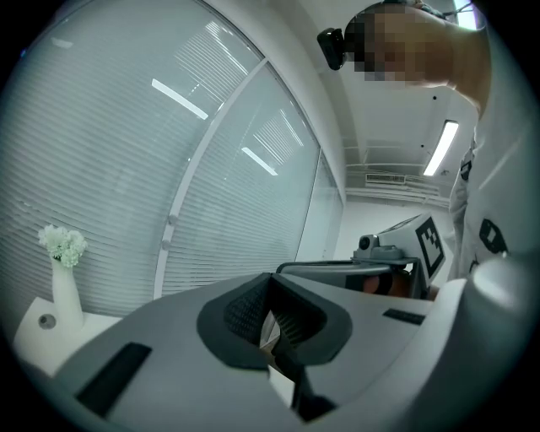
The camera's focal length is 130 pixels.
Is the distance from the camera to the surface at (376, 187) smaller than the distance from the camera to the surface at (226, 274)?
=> No
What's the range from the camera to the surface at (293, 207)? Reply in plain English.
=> Along the camera's viewing axis, the surface at (293, 207) is 3.3 feet out.
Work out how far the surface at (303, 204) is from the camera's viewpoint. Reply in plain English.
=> From where the picture was taken, the surface at (303, 204) is about 3.8 feet away.
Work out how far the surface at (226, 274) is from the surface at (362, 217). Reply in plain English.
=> The direct distance between the surface at (226, 274) and the surface at (362, 217) works out to 10.8 feet.
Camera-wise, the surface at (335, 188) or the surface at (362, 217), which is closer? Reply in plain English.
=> In this photo, of the surface at (335, 188) and the surface at (362, 217), the one closer to the camera is the surface at (335, 188).
